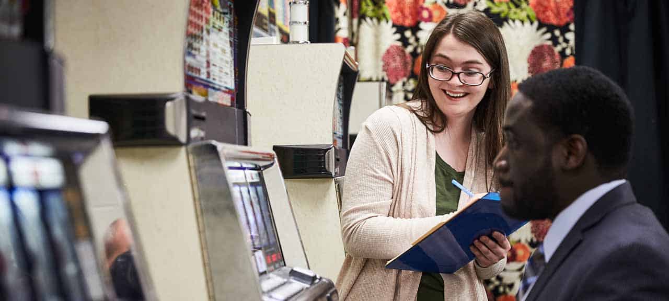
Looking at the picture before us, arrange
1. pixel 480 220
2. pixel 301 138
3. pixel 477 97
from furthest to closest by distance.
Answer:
1. pixel 301 138
2. pixel 477 97
3. pixel 480 220

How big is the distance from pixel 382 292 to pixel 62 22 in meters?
1.05

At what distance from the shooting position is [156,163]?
1233mm

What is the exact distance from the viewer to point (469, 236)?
1.75 metres

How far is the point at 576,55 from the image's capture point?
432cm

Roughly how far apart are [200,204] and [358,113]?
258 cm

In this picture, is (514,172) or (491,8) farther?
(491,8)

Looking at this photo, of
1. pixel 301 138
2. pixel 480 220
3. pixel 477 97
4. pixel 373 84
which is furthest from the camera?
pixel 373 84

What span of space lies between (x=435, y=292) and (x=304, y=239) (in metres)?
0.75

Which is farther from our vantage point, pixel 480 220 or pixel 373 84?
pixel 373 84

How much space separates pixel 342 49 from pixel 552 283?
1.49 meters

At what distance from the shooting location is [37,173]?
766 mm

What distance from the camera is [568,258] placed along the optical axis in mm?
1222

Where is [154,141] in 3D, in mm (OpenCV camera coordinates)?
(-295, -15, 1209)

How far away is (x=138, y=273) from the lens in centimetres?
90

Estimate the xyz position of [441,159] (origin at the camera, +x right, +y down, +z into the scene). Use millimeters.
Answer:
(288, 23, 1985)

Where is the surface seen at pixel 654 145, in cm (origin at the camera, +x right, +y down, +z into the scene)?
(184, -3, 425)

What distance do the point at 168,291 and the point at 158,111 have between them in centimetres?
31

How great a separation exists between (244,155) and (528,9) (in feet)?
10.5

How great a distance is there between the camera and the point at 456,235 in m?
1.69

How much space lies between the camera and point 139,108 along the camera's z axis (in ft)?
3.95

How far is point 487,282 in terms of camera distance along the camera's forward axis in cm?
423

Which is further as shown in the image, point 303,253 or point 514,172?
point 303,253
